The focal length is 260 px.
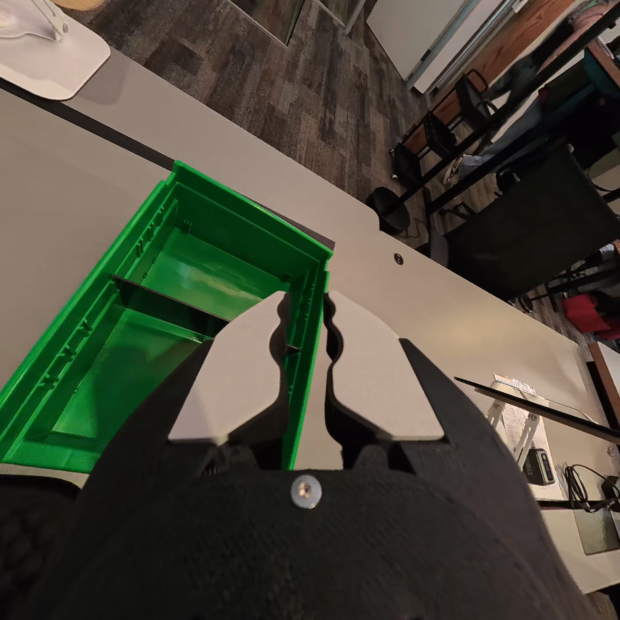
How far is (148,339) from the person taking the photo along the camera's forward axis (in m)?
0.298

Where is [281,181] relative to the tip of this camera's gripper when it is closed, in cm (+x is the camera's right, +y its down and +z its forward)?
(-5.4, -24.1, 35.6)

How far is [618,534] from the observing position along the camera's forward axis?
770mm

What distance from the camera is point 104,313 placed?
0.243 meters

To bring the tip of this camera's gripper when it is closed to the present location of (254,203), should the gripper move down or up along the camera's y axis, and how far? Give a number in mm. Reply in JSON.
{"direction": "up", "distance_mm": 121}

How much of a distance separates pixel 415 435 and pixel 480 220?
3.820 ft

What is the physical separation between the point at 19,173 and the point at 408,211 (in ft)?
6.980

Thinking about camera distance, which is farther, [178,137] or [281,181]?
[281,181]

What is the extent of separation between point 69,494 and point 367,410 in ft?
0.978

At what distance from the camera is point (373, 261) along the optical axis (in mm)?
567

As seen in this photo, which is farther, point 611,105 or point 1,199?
point 611,105

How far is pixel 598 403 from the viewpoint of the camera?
1051 millimetres

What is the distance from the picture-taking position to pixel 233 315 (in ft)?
1.182

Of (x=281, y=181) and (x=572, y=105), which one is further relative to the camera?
(x=572, y=105)

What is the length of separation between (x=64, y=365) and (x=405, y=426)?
27.1cm

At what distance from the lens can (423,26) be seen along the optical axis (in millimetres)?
2917

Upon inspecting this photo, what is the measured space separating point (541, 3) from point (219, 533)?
9.921ft

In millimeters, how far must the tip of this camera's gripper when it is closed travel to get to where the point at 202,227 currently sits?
272

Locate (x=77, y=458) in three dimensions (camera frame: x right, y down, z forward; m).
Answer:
(-0.182, 0.117, 0.204)

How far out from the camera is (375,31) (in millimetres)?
3244

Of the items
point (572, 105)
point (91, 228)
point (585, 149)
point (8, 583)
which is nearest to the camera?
point (8, 583)

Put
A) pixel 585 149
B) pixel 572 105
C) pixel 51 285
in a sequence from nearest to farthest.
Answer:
pixel 51 285
pixel 572 105
pixel 585 149

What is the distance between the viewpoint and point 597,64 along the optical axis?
4.698ft

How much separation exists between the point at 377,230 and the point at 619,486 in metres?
1.150

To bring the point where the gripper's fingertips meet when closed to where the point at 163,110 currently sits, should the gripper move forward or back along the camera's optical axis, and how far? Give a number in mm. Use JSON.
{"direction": "forward", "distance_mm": 269}

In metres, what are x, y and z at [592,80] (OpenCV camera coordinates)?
(1.576, -1.280, 1.452)

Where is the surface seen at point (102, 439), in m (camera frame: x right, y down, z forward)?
(-0.200, 0.124, 0.251)
